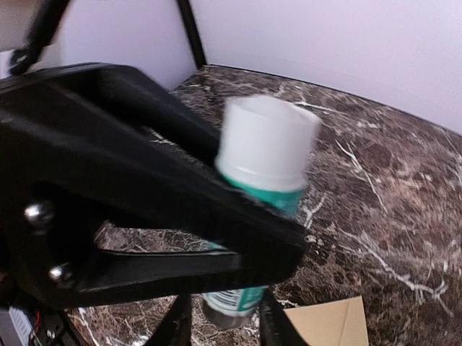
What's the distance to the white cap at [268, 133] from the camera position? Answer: roughly 51 mm
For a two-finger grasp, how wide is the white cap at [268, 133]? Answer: roughly 21 mm
